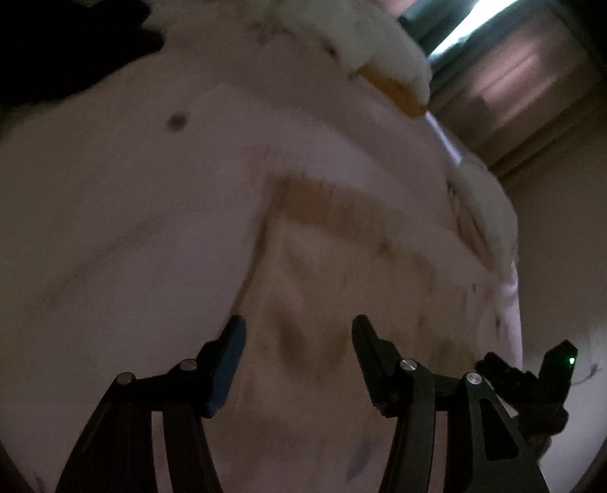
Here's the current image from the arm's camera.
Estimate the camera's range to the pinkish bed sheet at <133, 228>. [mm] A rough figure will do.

The pinkish bed sheet at <133, 228> is at a depth of 123 mm.

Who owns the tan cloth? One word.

Unknown

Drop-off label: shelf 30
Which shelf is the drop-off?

Shelf 30

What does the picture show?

In a dim room, dark gripper fingers are held over a pale, pinkish fabric surface with a tan patch of what looks like cloth on it.

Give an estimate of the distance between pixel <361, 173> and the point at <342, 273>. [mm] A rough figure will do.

The segment joining pixel <361, 173> and the point at <342, 273> has a length of 166 mm.

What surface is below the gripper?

It is a pale, pinkish fabric surface that looks like a bed.

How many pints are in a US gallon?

There are 8 US pints in a US gallon.

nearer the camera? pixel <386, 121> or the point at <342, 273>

For pixel <386, 121> versus the point at <342, 273>, closer to the camera is the point at <342, 273>.

